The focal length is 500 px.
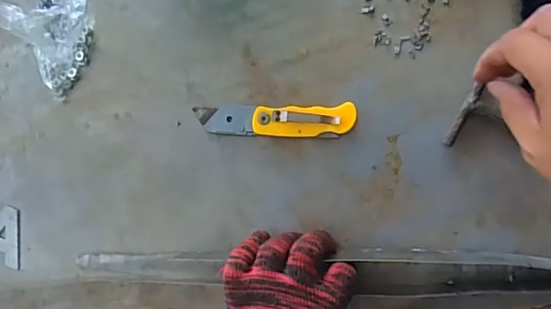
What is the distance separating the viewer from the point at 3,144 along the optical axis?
1.633 feet

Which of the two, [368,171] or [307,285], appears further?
[368,171]

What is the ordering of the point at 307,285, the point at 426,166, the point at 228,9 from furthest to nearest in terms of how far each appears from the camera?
1. the point at 228,9
2. the point at 426,166
3. the point at 307,285

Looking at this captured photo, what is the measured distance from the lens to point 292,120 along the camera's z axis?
0.44 meters

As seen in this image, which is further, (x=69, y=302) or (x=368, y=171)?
(x=69, y=302)

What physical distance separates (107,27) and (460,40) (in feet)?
1.07

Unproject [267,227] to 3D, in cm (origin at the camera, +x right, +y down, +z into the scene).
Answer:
(-0.7, 6.5, 44.7)

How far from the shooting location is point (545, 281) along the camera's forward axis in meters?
0.40

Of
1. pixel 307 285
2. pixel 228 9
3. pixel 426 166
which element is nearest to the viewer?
pixel 307 285

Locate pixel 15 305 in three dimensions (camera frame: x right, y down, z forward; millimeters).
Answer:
(-246, 144, 483)

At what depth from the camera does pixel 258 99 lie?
45.2 centimetres

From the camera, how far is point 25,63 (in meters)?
0.51

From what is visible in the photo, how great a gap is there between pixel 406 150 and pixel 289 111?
107mm

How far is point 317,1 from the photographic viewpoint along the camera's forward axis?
1.482 ft

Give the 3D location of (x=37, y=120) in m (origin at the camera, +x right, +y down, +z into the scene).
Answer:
(-0.230, -0.033, 0.494)

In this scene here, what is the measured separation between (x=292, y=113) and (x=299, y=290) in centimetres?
15.1

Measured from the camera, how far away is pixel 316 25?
0.45 metres

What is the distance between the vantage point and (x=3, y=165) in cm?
49.5

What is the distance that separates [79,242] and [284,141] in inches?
8.53

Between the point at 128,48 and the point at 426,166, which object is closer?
the point at 426,166

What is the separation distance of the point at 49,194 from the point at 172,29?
0.20 metres

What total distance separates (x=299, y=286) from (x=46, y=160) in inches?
11.03

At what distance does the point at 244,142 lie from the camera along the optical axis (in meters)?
0.45
